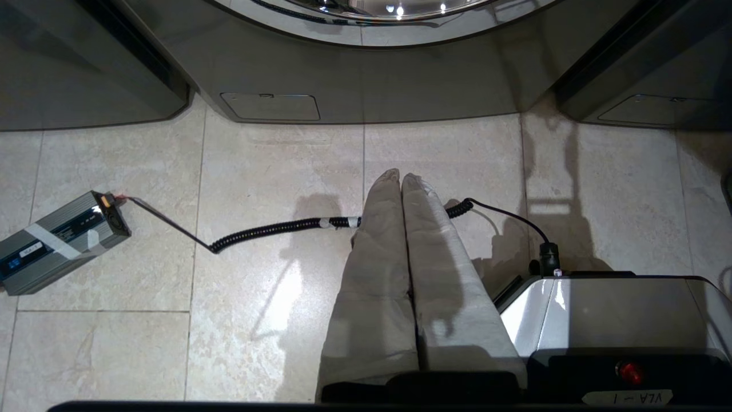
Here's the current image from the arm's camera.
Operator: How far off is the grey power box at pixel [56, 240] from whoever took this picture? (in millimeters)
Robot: Roughly 694mm from the viewpoint.
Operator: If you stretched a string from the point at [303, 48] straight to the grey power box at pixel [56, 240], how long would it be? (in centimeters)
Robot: Straight line: 59.3cm.
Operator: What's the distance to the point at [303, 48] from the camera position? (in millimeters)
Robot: It's roughly 498mm from the lens.
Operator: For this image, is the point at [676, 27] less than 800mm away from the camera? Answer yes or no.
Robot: yes
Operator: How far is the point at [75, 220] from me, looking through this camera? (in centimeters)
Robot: Depth: 69.5cm.
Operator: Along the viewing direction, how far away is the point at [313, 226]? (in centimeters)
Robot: I'd say 73.9cm.
